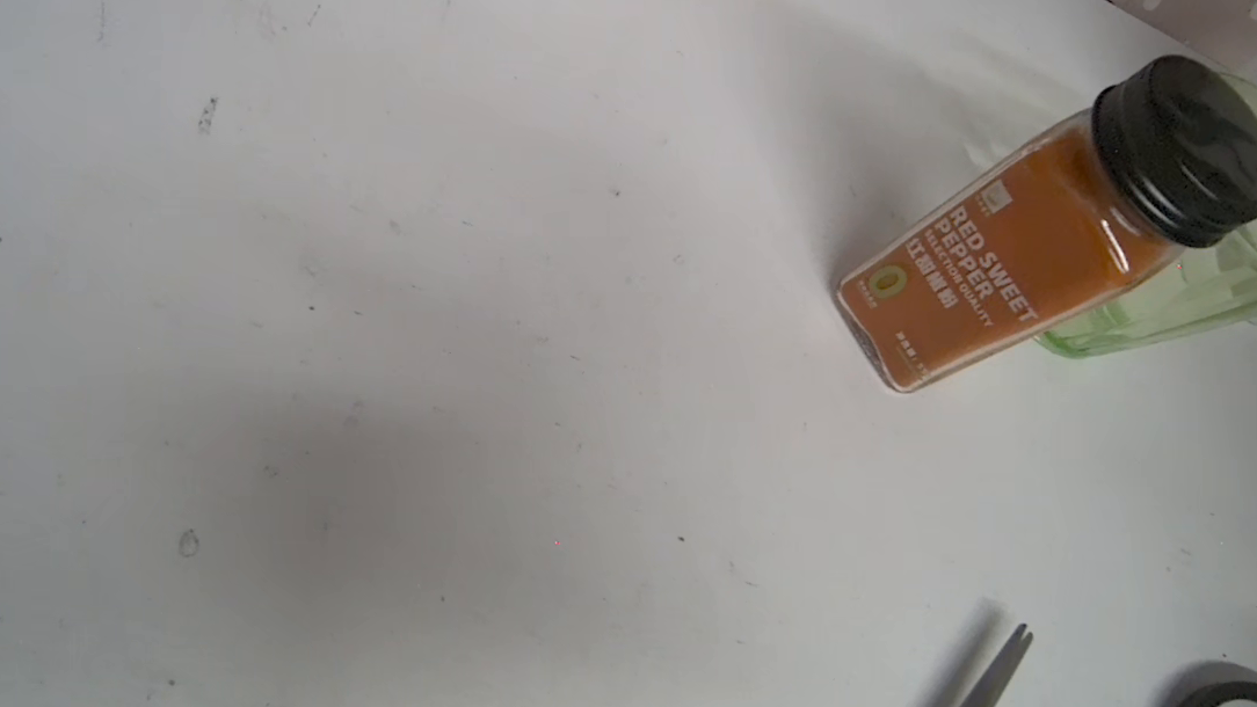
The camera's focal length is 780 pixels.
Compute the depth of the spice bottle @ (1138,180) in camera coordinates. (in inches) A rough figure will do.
7 inches
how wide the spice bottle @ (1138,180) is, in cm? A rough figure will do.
4 centimetres
